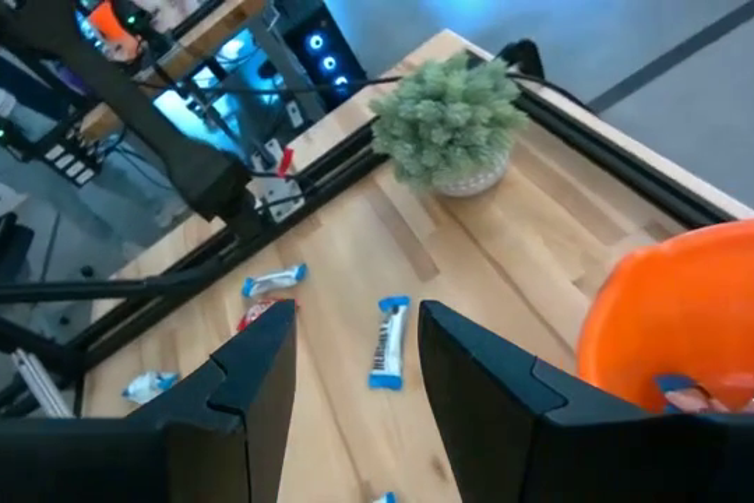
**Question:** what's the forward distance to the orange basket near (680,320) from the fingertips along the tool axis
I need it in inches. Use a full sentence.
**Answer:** The approach-axis offset between the TCP and the orange basket near (680,320) is 5.6 in.

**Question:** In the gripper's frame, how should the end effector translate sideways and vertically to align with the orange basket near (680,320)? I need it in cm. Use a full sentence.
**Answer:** To line the gripper up with the orange basket near (680,320) in its own frame, it should move 20.2 cm to the right and 8.0 cm down.

